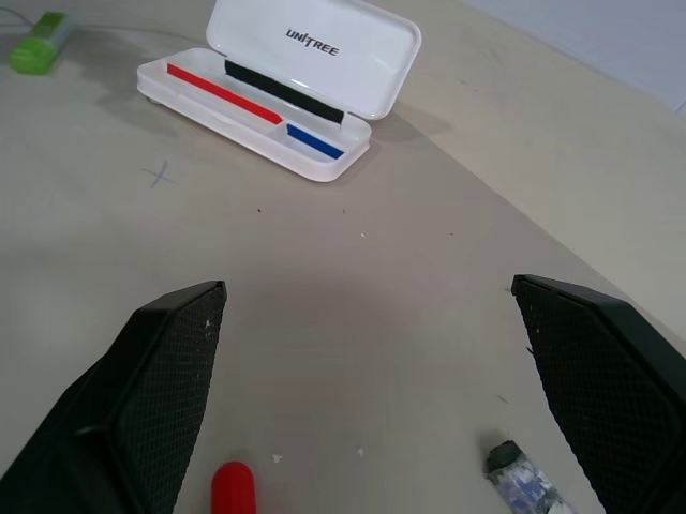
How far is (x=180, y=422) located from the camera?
7.3cm

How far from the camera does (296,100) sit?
371mm

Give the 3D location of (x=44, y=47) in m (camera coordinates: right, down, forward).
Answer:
(-0.260, -0.184, 0.369)

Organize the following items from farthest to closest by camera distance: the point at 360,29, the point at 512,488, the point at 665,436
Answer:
the point at 360,29
the point at 512,488
the point at 665,436

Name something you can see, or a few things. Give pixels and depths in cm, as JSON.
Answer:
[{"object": "green marker", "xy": [39, 44], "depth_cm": 36.8}]

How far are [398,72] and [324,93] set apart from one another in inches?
2.63

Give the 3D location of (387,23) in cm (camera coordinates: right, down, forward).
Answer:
(4.0, -19.0, 34.2)

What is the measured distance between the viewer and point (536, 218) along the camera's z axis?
31.8 cm

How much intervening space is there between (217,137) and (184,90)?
0.069 meters

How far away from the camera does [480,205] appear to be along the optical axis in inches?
12.66

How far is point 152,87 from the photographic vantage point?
34.7 centimetres

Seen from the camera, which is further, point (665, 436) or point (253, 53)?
point (253, 53)

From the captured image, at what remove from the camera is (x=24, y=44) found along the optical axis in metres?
0.362

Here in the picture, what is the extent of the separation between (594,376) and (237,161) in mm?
292

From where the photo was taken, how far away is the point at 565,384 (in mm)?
80

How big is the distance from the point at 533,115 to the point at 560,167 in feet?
0.313

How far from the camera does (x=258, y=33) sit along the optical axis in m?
0.390
